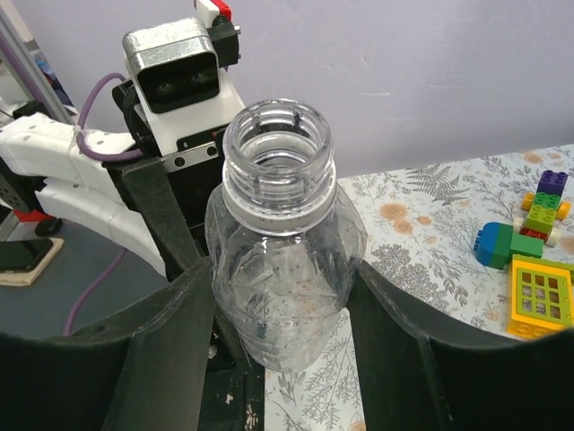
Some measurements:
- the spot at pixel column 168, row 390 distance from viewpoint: 8.2 centimeters.
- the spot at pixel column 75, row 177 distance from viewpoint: 38.6 centimeters.
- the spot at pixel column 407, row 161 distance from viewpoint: 75.3 centimeters.
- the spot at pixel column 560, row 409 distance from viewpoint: 3.7 centimeters.
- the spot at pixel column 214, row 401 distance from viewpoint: 43.5 centimeters.
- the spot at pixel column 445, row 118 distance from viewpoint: 68.8 centimeters.
